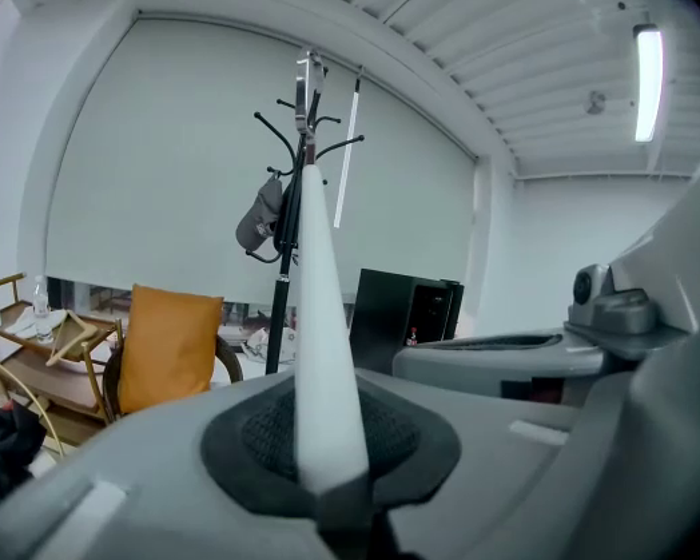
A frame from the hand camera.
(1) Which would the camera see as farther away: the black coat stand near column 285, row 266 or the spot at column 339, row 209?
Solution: the spot at column 339, row 209
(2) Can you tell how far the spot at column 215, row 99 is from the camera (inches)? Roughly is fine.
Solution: 29 in
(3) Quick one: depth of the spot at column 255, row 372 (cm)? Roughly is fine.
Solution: 102 cm
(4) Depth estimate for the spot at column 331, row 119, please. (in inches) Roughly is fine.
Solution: 29 in
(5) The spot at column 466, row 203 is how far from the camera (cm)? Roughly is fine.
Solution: 212 cm
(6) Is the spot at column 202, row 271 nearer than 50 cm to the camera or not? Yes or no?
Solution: no
